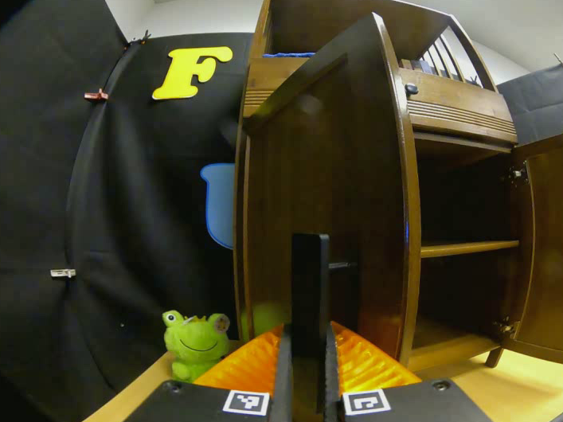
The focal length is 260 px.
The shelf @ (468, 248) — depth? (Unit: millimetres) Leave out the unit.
351
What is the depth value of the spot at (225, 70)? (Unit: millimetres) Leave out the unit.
860
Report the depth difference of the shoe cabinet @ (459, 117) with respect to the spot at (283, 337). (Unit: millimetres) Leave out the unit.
244
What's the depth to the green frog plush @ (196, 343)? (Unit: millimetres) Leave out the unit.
442
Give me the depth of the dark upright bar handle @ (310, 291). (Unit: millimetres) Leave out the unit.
119
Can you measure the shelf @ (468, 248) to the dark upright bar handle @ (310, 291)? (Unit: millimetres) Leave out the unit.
386
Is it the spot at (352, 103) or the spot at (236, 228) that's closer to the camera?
spot at (352, 103)
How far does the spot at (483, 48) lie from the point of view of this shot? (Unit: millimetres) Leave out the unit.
1346
